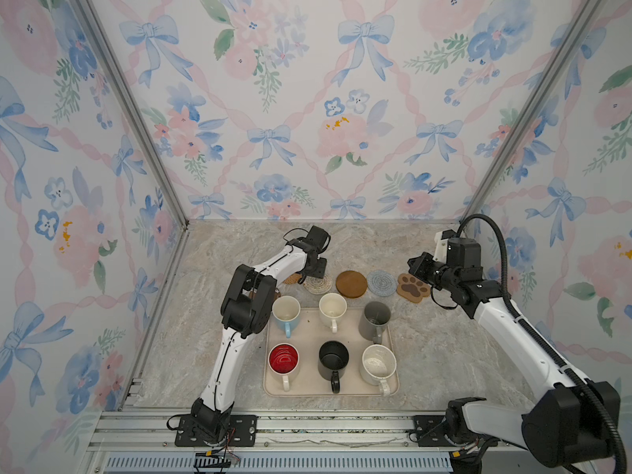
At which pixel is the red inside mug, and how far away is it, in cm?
(283, 358), 84.9 cm
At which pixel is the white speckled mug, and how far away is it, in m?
(378, 363), 0.852 m
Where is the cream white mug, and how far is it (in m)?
(332, 305), 0.928 m
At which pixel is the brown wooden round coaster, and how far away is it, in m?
(351, 284), 1.042 m
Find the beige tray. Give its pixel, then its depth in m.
(307, 382), 0.833 m
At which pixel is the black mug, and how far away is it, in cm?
(332, 360), 86.0 cm
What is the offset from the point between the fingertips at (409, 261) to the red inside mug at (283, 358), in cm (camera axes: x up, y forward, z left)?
-27.9, 0.9, 35.8
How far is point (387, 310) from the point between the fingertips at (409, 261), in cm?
15.6
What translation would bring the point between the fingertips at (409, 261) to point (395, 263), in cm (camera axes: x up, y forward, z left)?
-1.7, 26.2, -3.7
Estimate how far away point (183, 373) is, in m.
0.85
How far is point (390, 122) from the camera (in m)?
0.95
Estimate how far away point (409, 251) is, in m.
1.13
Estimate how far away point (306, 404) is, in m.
0.80
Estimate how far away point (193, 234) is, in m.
1.20
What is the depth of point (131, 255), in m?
0.91
